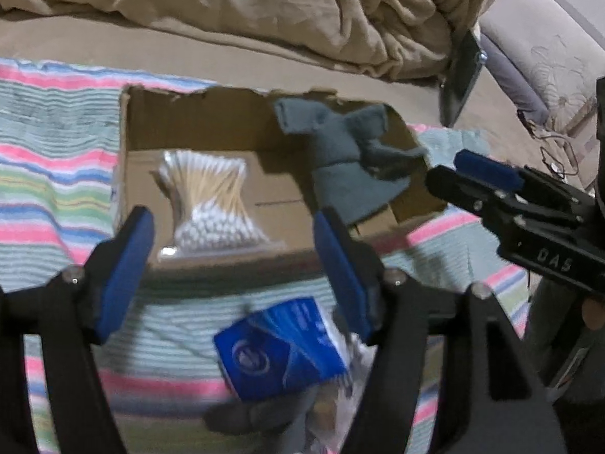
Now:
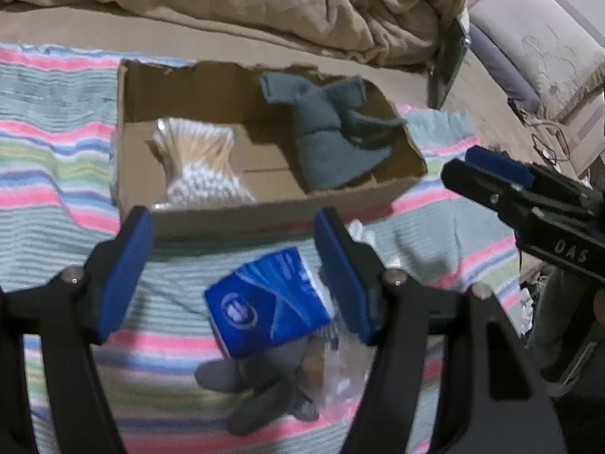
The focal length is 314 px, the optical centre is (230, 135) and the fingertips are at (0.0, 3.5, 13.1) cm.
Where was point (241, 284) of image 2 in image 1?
[254, 332]
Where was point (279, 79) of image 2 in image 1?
[296, 106]
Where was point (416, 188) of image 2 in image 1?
[433, 219]
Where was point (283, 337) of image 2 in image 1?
[295, 384]
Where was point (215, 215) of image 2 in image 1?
[227, 259]
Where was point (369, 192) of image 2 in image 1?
[386, 225]
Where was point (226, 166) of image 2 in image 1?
[238, 203]
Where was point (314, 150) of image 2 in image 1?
[332, 183]
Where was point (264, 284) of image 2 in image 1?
[278, 333]
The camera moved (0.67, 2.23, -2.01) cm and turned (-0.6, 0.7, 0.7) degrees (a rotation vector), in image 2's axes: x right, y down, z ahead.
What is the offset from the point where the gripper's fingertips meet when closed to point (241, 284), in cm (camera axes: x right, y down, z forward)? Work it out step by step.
In image 1: (254, 332)
Lens distortion: too large to triangulate
Depth ~ 18.6 cm
Right of the camera ~ 0.7 cm
Down from the camera ~ 9.6 cm
From the fingertips = (right, down, depth) - fingertips = (0.7, 9.6, 18.6) - (0.0, 3.5, 13.1) = (0.7, 6.1, 5.5) cm
Between the fingers? no
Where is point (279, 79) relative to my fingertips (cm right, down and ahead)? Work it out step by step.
In image 1: (296, 106)
Lens distortion: small
Corrected for the turn = (296, 106) rotated by (0.6, -0.7, -0.7) degrees = (292, 102)
Parallax in y = 102 - 79 = 23 px
Pixels from centre = 102 - 135 = -33 px
Depth = (focal length * move down - pixels from centre * move ahead) / parallax = (314 * 2.23 - (-33) * (-2.01)) / 23 = (700.22 - 66.33) / 23 = 633.89 / 23 = 27.6 cm
Right of the camera = (x - centre x) * depth / focal length = (279 - 230) * 27.6 / 314 = 4.3 cm
Down from the camera = (y - centre y) * depth / focal length = (79 - 135) * 27.6 / 314 = -4.9 cm
From the fingertips = (right, down, depth) - fingertips = (4.3, -4.9, 27.6) - (0.0, 3.5, 13.1) = (4.3, -8.4, 14.5) cm
Between the fingers? no
